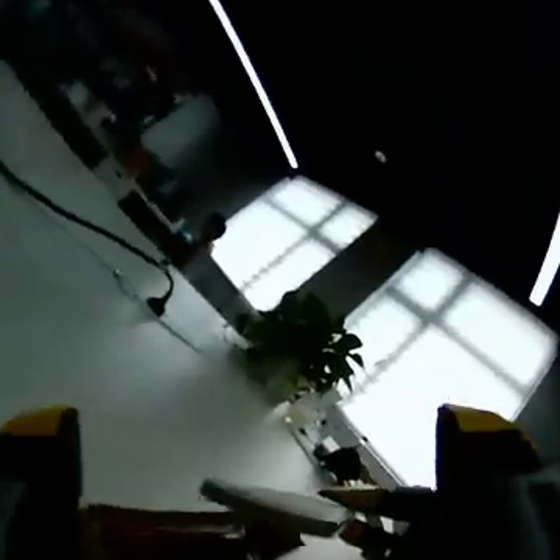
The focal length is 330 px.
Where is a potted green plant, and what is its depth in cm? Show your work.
Position in the image: (297, 338)
Endpoints: (281, 369), (330, 312)
Size in the image = sqrt((330 - 281)^2 + (369 - 312)^2) = 75 px
Physical size ≈ 25.2 cm
Distance = focal length * physical size / size in the image = 330 * 25.2 / 75 = 110.9 cm
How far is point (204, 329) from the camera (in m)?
0.859
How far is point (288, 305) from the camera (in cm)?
118.9
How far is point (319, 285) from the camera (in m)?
3.290
